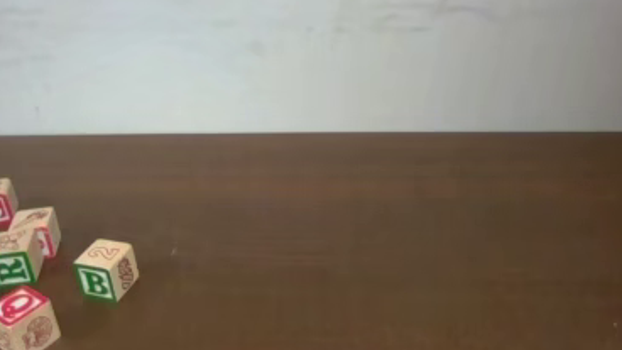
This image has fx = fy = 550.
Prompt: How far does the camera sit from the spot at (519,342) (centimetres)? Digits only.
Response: 33.8

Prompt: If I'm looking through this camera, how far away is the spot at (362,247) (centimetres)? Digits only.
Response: 42.7

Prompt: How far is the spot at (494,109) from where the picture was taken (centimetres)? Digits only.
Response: 61.6

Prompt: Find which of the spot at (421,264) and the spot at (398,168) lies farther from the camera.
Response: spot at (398,168)

